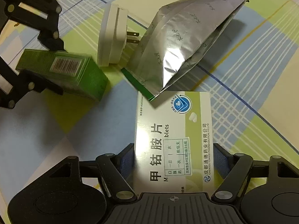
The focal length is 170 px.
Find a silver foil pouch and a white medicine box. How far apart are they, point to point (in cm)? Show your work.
Silver foil pouch: at (190, 40), depth ≈ 15.4 cm
White medicine box: at (174, 130), depth ≈ 13.7 cm
Difference across the image ≈ 8.5 cm
Depth difference = 15.4 - 13.7 = 1.7 cm
Total distance = √(difference across the image² + depth difference²) = √(8.5² + 1.7²) = 8.7 cm
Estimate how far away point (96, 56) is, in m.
0.206
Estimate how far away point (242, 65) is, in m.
0.207
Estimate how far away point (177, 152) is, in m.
0.131
